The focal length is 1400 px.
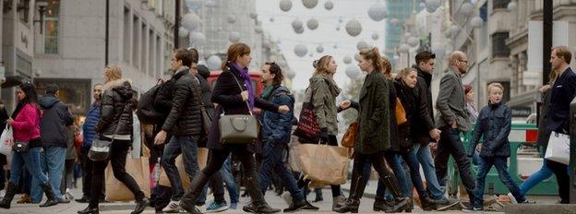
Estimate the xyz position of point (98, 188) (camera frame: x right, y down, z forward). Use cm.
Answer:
(-209, 90, 1542)

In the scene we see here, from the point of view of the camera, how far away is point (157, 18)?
66.1 metres

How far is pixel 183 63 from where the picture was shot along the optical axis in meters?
15.3

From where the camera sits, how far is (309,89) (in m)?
16.8

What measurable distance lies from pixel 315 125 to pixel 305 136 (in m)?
0.22

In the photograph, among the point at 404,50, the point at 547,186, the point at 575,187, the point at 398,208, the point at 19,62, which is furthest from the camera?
the point at 404,50

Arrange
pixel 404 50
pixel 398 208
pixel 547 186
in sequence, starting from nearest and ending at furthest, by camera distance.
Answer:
1. pixel 398 208
2. pixel 547 186
3. pixel 404 50

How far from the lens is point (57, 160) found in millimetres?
20469

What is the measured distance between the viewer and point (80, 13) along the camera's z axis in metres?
48.9

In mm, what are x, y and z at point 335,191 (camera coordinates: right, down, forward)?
(570, 1013, 16812)

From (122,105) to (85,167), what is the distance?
17.8 ft

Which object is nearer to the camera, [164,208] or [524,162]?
[164,208]

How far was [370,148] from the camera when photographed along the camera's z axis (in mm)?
15047

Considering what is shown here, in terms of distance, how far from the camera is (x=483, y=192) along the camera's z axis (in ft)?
54.7

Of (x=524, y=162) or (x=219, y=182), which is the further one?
(x=524, y=162)

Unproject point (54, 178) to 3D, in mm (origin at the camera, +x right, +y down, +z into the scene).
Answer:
(-3410, 1043, 20422)

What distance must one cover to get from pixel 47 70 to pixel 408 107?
112 feet

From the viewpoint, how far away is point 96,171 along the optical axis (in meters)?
15.4

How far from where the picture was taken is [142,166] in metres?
16.6

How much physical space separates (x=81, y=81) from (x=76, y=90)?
1.28 feet

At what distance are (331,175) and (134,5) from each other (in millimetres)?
39483

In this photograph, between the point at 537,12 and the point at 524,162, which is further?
the point at 537,12

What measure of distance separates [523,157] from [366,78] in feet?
16.1
